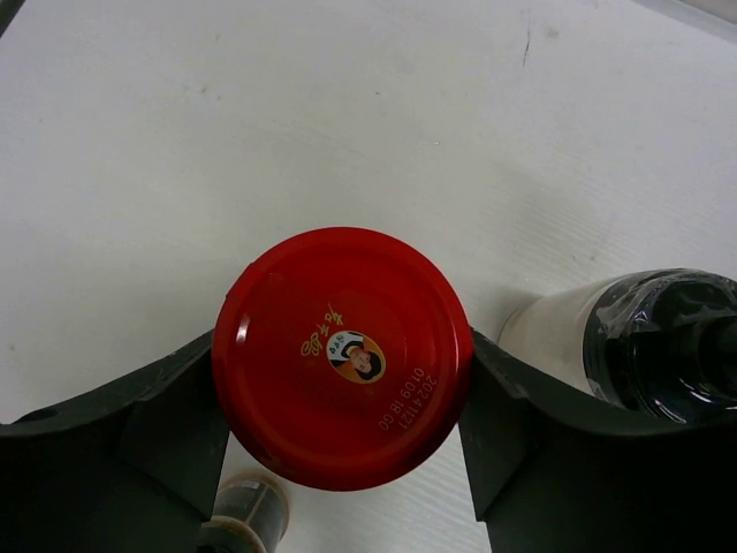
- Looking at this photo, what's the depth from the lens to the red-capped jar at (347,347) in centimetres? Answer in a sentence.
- From the look of it, the red-capped jar at (347,347) is 11.2 cm from the camera.
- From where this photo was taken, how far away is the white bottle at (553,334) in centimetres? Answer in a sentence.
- Seen from the camera, the white bottle at (553,334) lies at a depth of 19.0 cm.
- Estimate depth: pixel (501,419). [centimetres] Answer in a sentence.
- The camera is separated from pixel (501,419) by 9.5 cm.
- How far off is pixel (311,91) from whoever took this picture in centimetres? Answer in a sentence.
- Pixel (311,91) sits 27.0 cm from the camera.
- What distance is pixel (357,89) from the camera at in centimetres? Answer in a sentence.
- From the look of it, pixel (357,89) is 27.1 cm from the camera.
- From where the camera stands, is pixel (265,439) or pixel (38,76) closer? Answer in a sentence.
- Of the two, pixel (265,439) and pixel (38,76), the one nearest the camera is pixel (265,439).
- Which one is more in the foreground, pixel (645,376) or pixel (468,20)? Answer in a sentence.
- In the comparison between pixel (645,376) and pixel (468,20), the closer to the camera is pixel (645,376).
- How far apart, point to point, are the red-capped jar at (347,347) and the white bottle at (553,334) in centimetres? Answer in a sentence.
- The Euclidean distance from the red-capped jar at (347,347) to the white bottle at (553,334) measures 11.5 cm.
